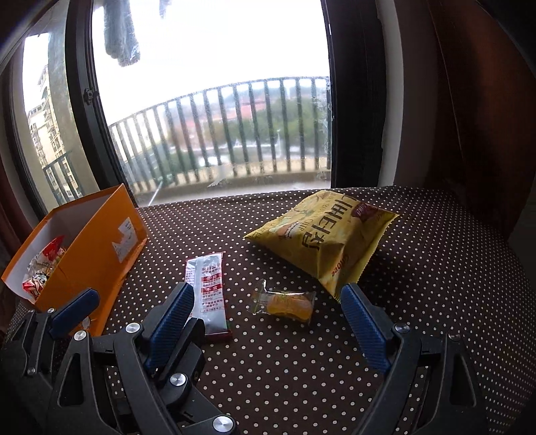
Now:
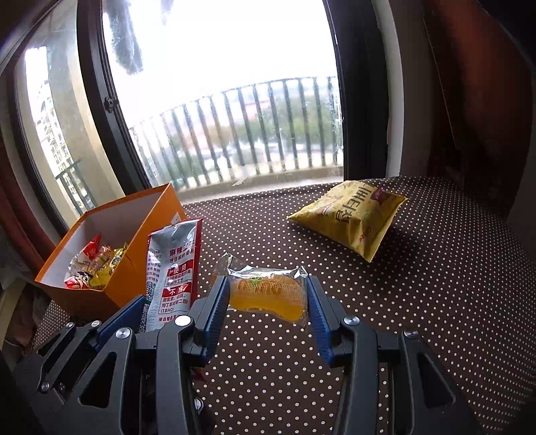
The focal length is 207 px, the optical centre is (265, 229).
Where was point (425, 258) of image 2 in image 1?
[416, 295]
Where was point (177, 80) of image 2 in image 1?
[156, 71]
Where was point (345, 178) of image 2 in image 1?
[332, 184]
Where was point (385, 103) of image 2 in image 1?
[382, 102]
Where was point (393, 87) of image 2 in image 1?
[392, 84]
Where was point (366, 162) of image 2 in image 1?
[357, 168]
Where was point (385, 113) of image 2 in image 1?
[381, 114]
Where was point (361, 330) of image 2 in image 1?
on the gripper
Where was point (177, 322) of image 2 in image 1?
on the gripper
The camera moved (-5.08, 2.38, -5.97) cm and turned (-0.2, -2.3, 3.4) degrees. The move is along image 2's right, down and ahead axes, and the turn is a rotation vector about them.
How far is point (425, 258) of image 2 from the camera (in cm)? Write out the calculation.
Match in image 1: (416, 295)
Lens distortion: too large to triangulate
Depth by eye ≈ 24.4 cm
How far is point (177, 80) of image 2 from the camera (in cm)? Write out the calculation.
Match in image 1: (156, 71)
Lens distortion: too large to triangulate
Depth by eye ≈ 47.4 cm
